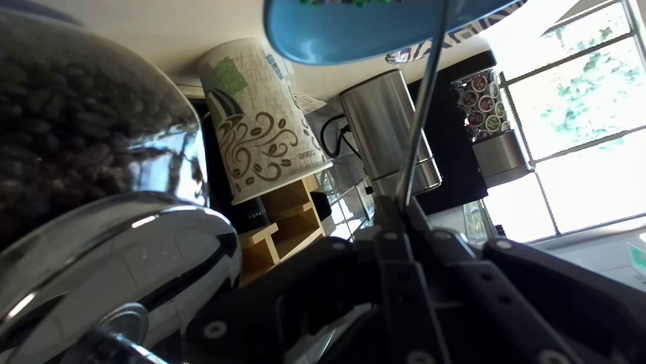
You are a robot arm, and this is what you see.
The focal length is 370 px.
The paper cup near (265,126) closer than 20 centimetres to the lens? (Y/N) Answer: N.
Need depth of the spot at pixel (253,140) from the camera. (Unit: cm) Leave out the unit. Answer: 27
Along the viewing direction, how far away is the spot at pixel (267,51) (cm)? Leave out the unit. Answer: 29
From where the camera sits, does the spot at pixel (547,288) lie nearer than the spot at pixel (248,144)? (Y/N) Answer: Y.
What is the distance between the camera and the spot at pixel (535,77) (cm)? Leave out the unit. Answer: 370
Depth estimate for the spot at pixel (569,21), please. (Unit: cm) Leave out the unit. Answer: 347
